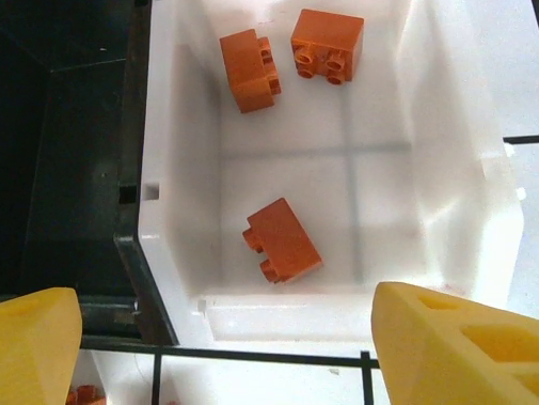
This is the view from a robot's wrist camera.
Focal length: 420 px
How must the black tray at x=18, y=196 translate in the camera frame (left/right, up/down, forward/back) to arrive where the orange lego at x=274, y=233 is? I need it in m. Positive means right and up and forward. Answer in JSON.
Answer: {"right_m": 0.139, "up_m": -0.010, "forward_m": -0.060}
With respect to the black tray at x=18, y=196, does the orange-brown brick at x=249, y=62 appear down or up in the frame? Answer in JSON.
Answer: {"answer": "up"}
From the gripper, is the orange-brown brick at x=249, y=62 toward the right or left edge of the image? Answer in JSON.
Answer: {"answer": "right"}
